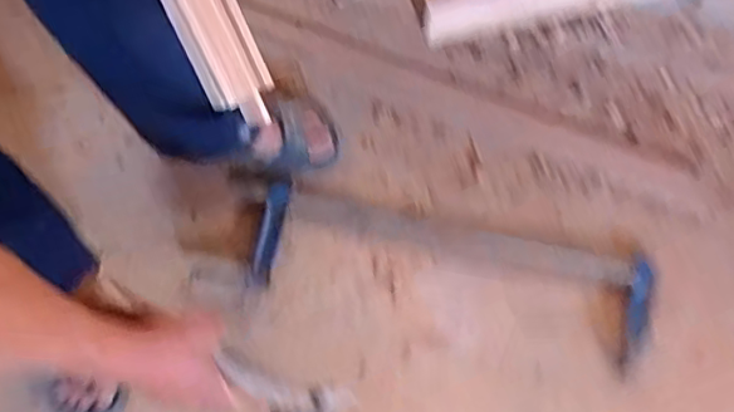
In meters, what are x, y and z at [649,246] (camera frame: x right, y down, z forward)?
(0.401, 0.058, 1.035)

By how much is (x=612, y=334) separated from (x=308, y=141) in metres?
0.501

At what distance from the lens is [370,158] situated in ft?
3.584

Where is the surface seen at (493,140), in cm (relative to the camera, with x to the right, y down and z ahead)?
(19.3, -10.1, 111.4)

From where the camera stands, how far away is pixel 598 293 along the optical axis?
100.4 centimetres

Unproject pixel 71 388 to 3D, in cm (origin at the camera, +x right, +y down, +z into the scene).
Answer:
(-38.6, 23.9, 95.1)

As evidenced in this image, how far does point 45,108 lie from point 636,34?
94.9 cm

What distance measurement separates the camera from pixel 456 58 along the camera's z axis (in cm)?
117.9

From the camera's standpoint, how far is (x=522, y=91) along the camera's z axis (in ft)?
3.791

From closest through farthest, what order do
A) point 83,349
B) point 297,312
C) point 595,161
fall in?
point 83,349
point 297,312
point 595,161

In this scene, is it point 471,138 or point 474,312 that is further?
point 471,138

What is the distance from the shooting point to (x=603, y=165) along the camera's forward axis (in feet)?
3.590

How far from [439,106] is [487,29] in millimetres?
164

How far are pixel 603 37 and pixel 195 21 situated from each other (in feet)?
2.570

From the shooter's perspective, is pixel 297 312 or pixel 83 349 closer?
pixel 83 349

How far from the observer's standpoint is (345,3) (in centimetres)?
121.7

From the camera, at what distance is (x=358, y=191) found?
1068mm

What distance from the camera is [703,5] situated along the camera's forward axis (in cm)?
118.4

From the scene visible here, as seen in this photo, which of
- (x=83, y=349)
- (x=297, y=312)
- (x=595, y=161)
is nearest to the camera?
(x=83, y=349)

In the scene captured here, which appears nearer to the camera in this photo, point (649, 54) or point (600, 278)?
point (600, 278)

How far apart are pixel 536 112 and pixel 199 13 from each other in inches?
26.14

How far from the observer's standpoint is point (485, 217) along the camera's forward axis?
3.461 feet

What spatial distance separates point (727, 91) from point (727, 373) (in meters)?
0.453
